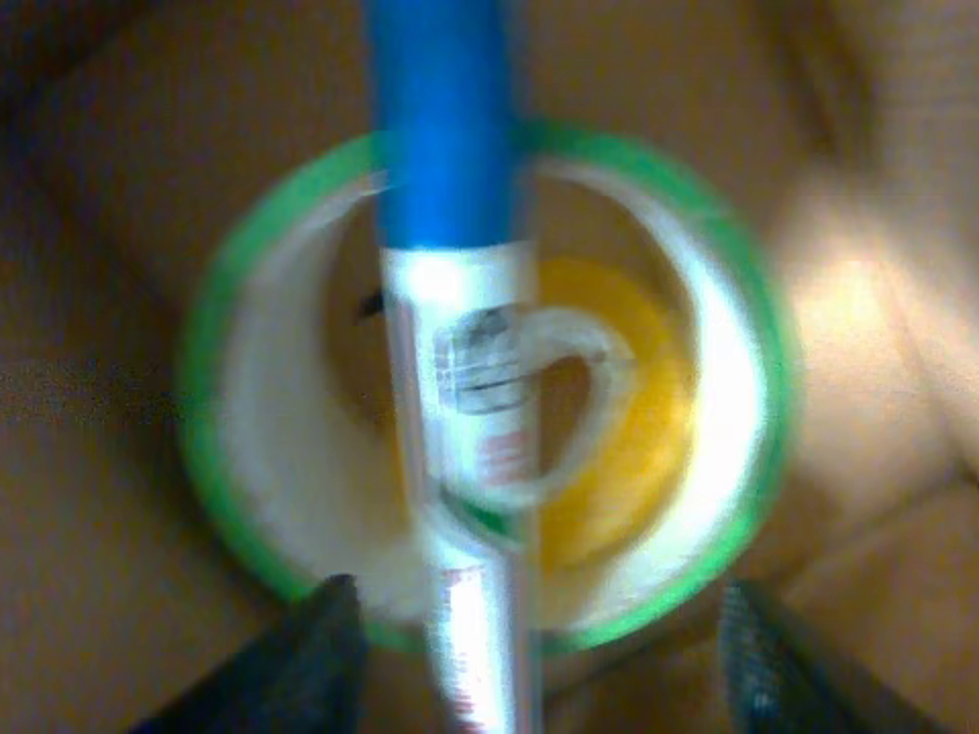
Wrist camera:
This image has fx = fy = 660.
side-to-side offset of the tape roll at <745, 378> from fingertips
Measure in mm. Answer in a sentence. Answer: Measured left/right from the fingertips, the tape roll at <745, 378> sits 32 mm to the right.
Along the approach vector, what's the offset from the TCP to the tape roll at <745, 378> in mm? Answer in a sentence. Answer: In the gripper's forward direction, the gap from the tips to the tape roll at <745, 378> measures 24 mm.
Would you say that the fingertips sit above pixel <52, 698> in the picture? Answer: Yes.
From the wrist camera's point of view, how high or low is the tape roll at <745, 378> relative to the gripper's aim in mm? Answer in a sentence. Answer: The gripper-frame vertical offset from the gripper line to the tape roll at <745, 378> comes out to 25 mm up.
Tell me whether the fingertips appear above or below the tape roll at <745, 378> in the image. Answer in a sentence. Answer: In the image, the fingertips are below the tape roll at <745, 378>.
